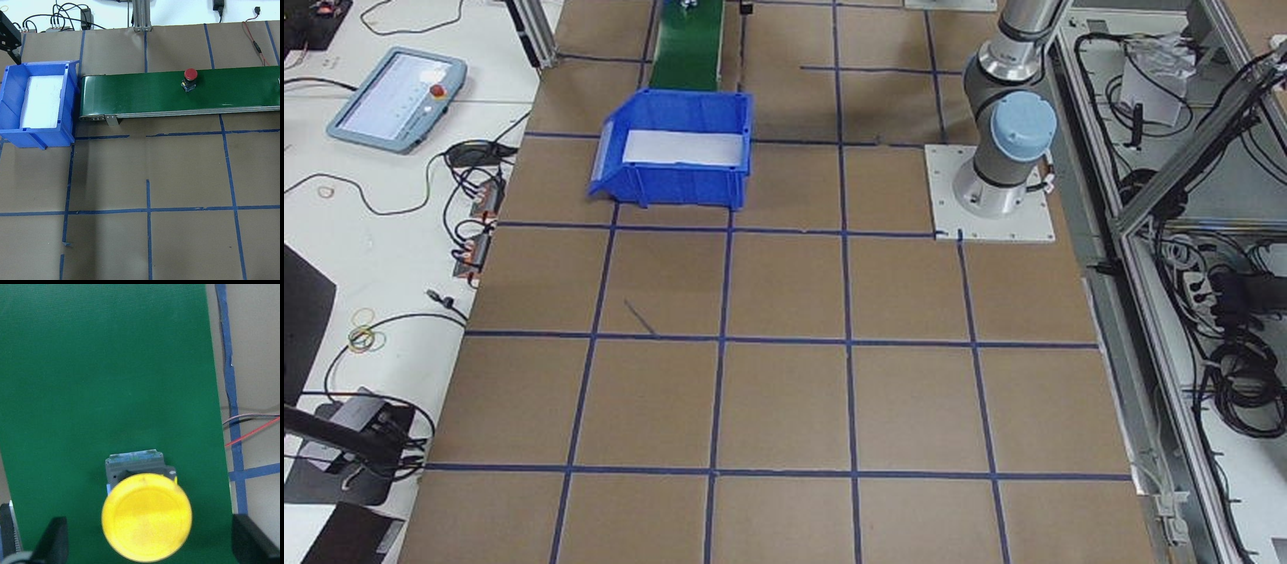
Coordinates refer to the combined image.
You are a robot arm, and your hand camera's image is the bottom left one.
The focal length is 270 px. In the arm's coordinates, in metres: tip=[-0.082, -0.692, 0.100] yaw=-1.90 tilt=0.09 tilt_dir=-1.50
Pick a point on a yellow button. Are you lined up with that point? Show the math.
Yellow button: at (146, 514)
Spot straight below the gripper: (147, 521)
Offset right in the image ≈ -0.003 m
Offset up in the image ≈ 0.011 m
Image right, in the arm's axes = (cos(yaw), sin(yaw)) = (cos(-1.90), sin(-1.90)) = (-0.323, -0.946)
Image up, in the arm's axes = (-sin(yaw), cos(yaw)) = (0.946, -0.323)
Move = offset right × image right + offset up × image up = -0.003 × (-0.323, -0.946) + 0.011 × (0.946, -0.323) = (0.011, -0.001) m
Goal = tip + move = (-0.082, -0.692) + (0.011, -0.001) = (-0.071, -0.693) m
Length of the move = √(0.011² + (-0.001)²) = 0.011 m
Lined up (within 0.02 m)? 0.011 < 0.02, so yes
